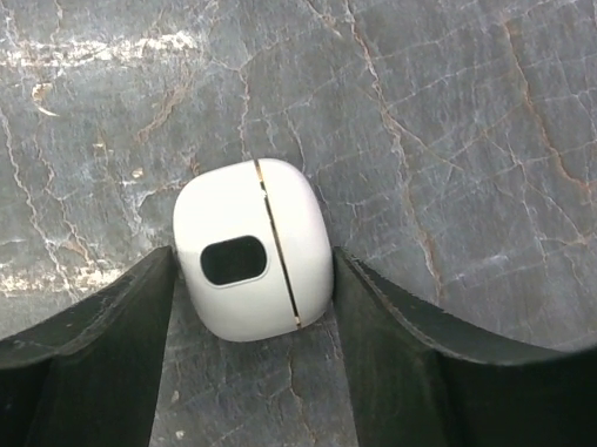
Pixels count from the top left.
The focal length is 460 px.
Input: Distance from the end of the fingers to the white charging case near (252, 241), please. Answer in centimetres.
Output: 2.0 cm
